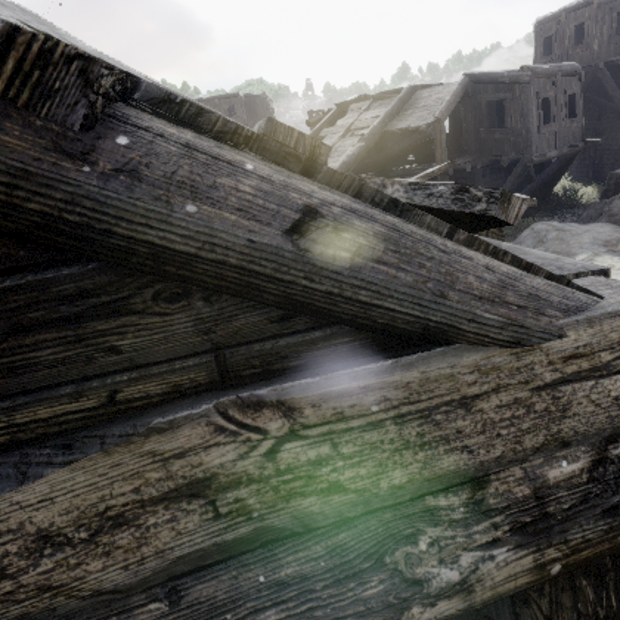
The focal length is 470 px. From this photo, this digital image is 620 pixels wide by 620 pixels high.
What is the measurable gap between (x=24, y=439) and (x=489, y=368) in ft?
4.10

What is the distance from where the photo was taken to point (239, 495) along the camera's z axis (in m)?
1.26

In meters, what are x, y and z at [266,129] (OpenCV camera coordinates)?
(-0.26, -1.09, 2.85)

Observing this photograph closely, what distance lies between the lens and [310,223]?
113 cm

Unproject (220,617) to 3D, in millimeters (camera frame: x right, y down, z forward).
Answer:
(-223, 781, 1237)

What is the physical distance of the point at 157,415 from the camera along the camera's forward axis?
4.01 feet

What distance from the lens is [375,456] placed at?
1.32 meters

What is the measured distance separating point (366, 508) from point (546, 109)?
63.8ft

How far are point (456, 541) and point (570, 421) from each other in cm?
51

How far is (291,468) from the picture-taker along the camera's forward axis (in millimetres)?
1281

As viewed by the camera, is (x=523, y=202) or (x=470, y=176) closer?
(x=523, y=202)

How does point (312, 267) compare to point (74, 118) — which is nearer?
point (74, 118)

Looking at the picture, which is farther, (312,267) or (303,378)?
(303,378)

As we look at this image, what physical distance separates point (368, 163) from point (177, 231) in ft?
62.2

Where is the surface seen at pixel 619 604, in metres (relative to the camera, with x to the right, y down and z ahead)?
(1.11, 1.06, 1.64)

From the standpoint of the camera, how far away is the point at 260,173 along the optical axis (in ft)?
3.64

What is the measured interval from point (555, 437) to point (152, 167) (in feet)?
4.47

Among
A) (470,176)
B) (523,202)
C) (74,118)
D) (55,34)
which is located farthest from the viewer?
(470,176)

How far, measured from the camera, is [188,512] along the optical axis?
1241mm

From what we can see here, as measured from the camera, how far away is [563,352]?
55.3 inches

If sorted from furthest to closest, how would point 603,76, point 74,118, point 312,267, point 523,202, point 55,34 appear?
1. point 603,76
2. point 523,202
3. point 55,34
4. point 312,267
5. point 74,118

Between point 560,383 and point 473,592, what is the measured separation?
2.18ft

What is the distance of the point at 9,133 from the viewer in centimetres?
92
